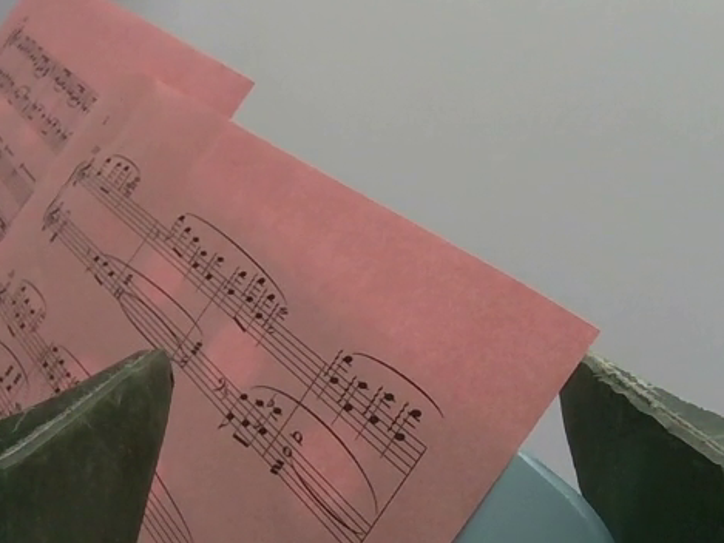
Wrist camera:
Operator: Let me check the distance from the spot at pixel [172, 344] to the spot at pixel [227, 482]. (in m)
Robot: 0.047 m
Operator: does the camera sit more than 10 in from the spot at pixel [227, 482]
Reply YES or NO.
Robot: NO
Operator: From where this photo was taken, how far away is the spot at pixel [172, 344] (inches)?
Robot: 7.9 in
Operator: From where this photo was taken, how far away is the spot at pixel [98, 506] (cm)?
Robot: 10.9 cm
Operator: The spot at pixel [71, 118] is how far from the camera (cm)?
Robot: 26.5 cm
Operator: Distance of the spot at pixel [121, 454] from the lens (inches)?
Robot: 4.7 in
